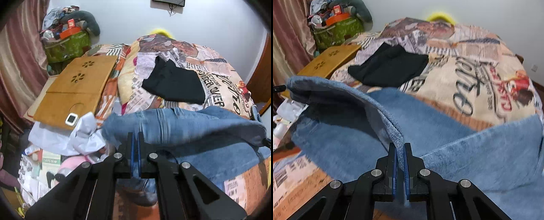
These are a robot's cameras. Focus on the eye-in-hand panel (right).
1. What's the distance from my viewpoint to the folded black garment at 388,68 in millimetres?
462
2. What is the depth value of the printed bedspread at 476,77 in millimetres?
317
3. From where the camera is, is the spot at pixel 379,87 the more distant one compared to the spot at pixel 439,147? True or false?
true
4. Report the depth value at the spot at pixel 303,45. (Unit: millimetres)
1138
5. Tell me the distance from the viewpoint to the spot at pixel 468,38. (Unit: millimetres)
503
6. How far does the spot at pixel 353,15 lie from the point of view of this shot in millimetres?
1185
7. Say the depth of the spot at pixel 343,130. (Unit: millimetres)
195
